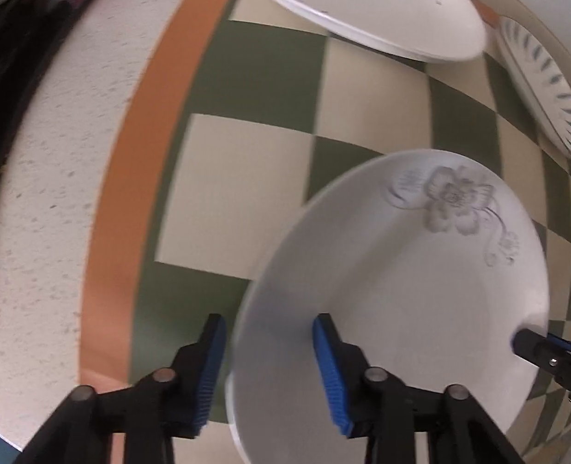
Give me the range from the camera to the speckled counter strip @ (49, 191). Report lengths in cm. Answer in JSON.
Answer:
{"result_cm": 11.9}
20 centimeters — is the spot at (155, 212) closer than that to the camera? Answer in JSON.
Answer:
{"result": true}
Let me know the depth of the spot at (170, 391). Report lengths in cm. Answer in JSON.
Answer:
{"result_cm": 6.7}
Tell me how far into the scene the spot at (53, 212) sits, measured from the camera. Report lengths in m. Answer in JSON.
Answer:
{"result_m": 0.119}
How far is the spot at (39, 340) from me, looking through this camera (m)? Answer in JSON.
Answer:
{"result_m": 0.108}
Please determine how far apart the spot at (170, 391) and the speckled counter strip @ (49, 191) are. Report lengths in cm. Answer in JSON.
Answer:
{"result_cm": 13.5}
